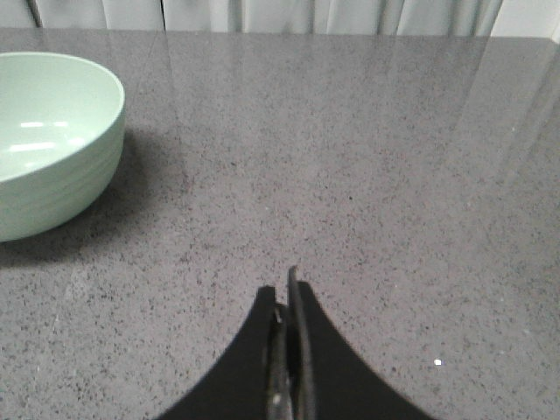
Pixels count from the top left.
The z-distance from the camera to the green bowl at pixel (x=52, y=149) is 42 cm.
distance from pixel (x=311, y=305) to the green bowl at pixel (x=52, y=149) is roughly 40 cm
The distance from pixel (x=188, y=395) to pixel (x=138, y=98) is 52 cm.
